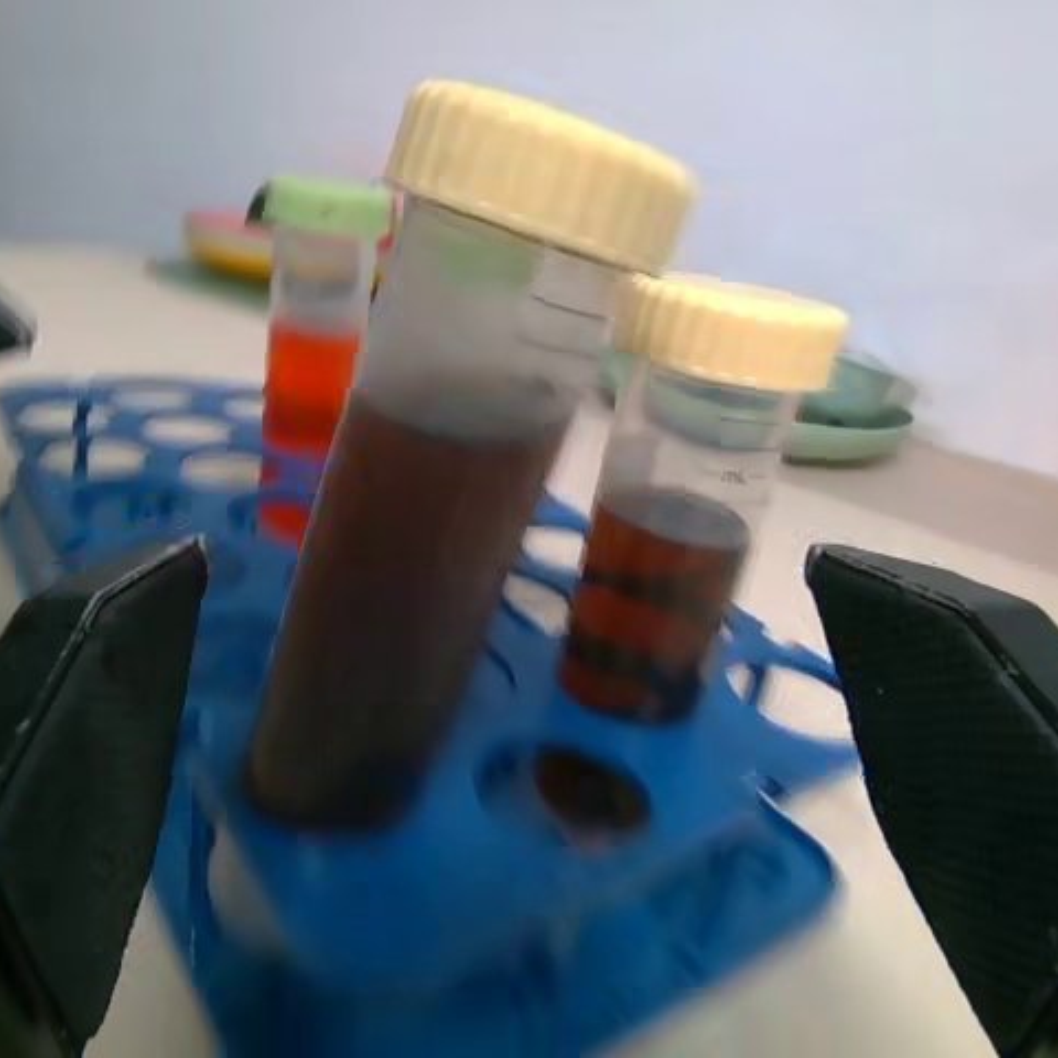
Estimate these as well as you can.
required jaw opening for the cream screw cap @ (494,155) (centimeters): 1.2
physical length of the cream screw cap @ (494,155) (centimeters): 3.3
